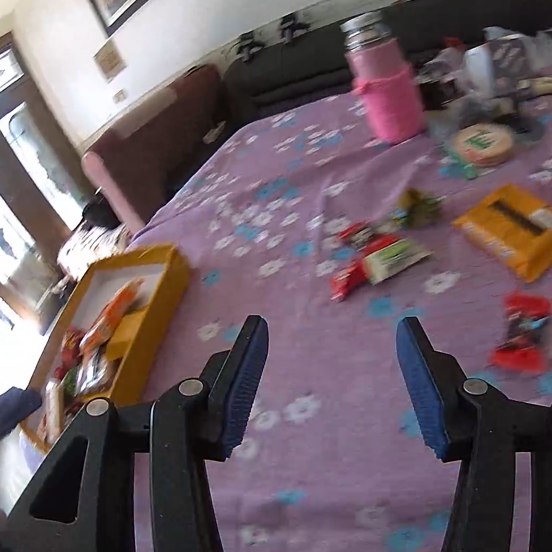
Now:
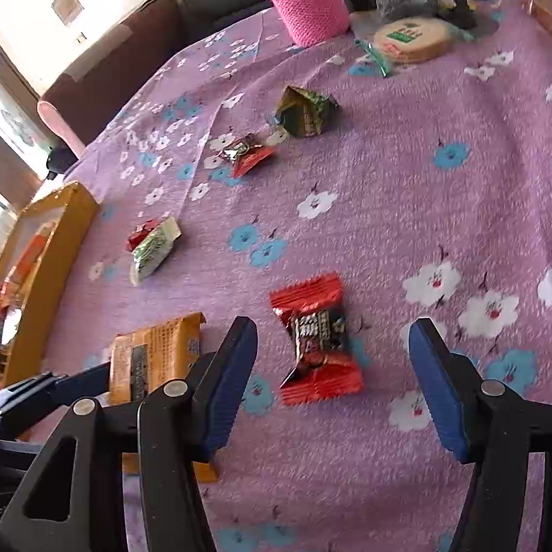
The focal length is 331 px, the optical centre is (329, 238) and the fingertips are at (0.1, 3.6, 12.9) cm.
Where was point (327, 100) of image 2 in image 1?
[436, 200]
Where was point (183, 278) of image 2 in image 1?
[327, 341]
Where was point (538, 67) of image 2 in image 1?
out of view
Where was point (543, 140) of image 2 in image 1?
out of view
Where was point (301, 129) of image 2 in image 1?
[416, 222]
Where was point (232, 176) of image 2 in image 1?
[359, 257]
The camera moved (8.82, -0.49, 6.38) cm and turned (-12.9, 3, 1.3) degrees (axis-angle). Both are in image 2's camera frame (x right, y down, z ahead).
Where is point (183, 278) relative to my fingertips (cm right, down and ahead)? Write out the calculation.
Match in image 1: (327, 341)
Lens distortion: too large to triangulate
Depth by eye ≈ 21.5 cm
Right of the camera ≈ -10.3 cm
Down from the camera ≈ 2.8 cm
Offset = (right, down, depth) - fingertips = (-10.3, 2.8, 21.5) - (0.1, 3.6, 12.9) = (-10.4, -0.8, 8.6) cm
Between the fingers? no
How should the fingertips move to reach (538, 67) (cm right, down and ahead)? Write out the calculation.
Match in image 1: out of view, so can't triangulate
Depth by eye ≈ 19.5 cm
Right of the camera ≈ 16.3 cm
Down from the camera ≈ -13.4 cm
Offset = (right, down, depth) - fingertips = (16.3, -13.4, 19.5) - (0.1, 3.6, 12.9) = (16.2, -17.0, 6.6) cm
Between the fingers? no
